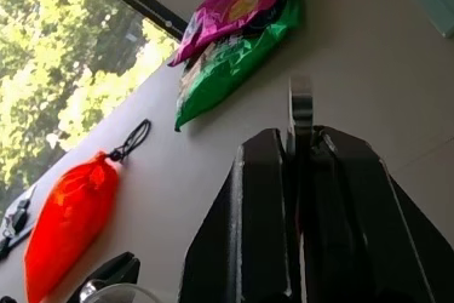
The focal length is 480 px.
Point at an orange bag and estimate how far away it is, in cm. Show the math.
Location: (75, 212)
Edge pixels: (51, 191), (104, 224)
Apparent size = sqrt((104 - 51)**2 + (224 - 191)**2) = 62 px
Actual size ~ 7.9 cm
Distance = focal length * actual size / apparent size = 480 * 7.9 / 62 = 61.2 cm
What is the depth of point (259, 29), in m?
0.509
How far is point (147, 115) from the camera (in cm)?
67.8
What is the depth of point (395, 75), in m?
0.366
